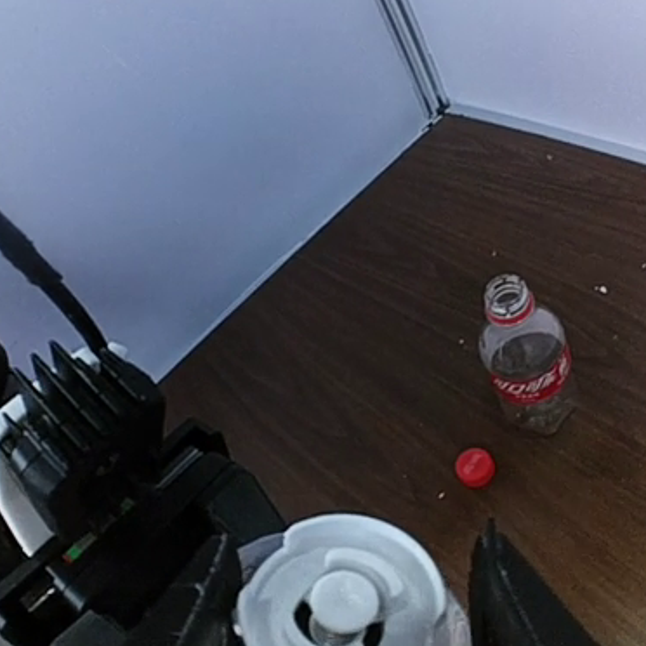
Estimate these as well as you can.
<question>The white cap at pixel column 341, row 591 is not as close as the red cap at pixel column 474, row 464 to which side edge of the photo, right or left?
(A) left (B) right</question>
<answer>(B) right</answer>
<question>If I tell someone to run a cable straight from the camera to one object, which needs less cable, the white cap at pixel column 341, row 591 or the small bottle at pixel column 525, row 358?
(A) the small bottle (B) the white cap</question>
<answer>(B) the white cap</answer>
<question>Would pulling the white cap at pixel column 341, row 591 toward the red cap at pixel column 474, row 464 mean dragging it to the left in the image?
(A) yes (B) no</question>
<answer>(B) no</answer>
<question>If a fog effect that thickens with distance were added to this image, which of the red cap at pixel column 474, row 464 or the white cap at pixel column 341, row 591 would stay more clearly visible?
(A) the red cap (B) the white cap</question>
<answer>(B) the white cap</answer>
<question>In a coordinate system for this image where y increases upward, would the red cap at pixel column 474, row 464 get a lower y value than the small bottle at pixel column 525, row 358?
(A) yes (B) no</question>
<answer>(A) yes</answer>
